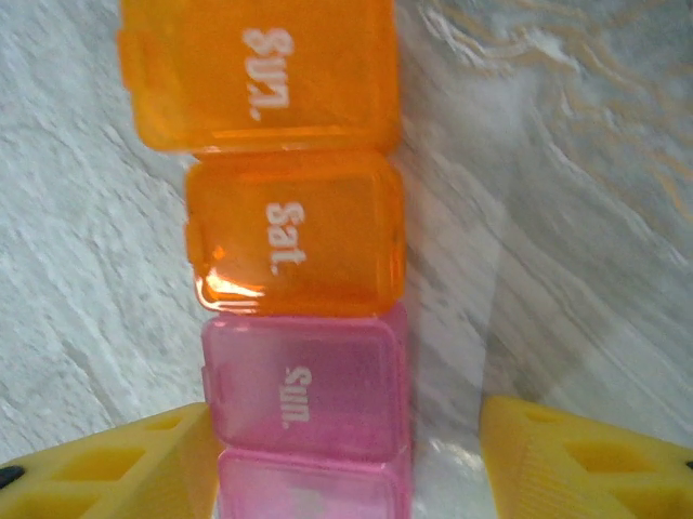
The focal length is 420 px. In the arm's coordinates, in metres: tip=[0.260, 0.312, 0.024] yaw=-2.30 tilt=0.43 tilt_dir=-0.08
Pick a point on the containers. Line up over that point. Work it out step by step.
Containers: at (299, 308)
Spot straight below the gripper: (352, 419)
Error right in the image ≈ -0.005 m
Error up in the image ≈ 0.028 m
Image right, in the arm's axes = (cos(yaw), sin(yaw)) = (cos(-2.30), sin(-2.30)) = (-0.666, -0.746)
Image up, in the arm's axes = (-sin(yaw), cos(yaw)) = (0.746, -0.666)
Move = error right × image right + error up × image up = -0.005 × (-0.666, -0.746) + 0.028 × (0.746, -0.666) = (0.024, -0.015) m
New position = tip + move = (0.260, 0.312) + (0.024, -0.015) = (0.284, 0.297) m
Distance to move = √(0.024² + (-0.015)²) = 0.028 m
Lined up before the move (within 0.02 m)? 0.028 ≥ 0.02, so no
